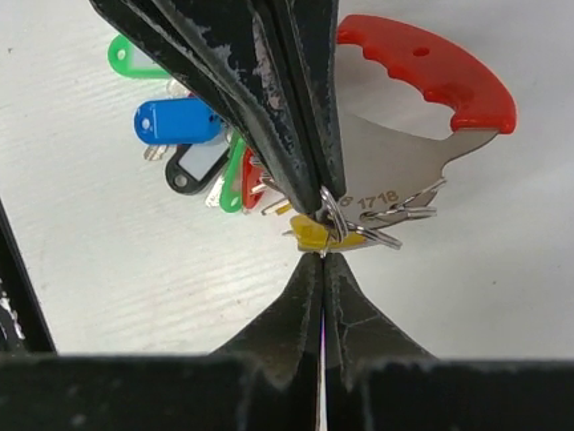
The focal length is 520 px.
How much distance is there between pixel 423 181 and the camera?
0.474ft

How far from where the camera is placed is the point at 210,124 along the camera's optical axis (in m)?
0.248

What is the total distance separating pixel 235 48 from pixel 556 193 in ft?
0.677

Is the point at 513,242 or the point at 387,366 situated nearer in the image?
the point at 387,366

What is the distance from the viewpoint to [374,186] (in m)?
0.146

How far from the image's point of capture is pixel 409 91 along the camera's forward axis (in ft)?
0.802

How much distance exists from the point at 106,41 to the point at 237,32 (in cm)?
19.8

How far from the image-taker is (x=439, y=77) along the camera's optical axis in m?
0.178

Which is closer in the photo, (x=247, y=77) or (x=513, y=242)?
(x=247, y=77)

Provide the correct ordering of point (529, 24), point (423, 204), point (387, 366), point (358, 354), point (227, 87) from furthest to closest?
1. point (529, 24)
2. point (423, 204)
3. point (227, 87)
4. point (358, 354)
5. point (387, 366)

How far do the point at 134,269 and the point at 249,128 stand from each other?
0.583 ft

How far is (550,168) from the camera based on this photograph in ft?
0.788

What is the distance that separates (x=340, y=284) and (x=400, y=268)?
0.495ft

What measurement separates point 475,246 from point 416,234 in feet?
0.097

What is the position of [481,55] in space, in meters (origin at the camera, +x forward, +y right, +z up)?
(0.237, 0.092, 0.076)

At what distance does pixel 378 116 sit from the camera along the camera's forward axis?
0.248 meters

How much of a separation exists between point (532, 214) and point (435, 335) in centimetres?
7.8

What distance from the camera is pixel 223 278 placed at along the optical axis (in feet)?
0.893

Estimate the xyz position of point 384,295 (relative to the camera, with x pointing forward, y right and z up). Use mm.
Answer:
(261, 50, -41)

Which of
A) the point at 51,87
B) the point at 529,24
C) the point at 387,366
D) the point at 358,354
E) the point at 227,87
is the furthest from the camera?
the point at 51,87

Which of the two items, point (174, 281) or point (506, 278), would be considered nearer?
point (506, 278)

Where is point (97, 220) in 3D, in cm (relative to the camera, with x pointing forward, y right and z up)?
(27.7, -9.8, -0.2)

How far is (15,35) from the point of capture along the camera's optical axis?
269 millimetres
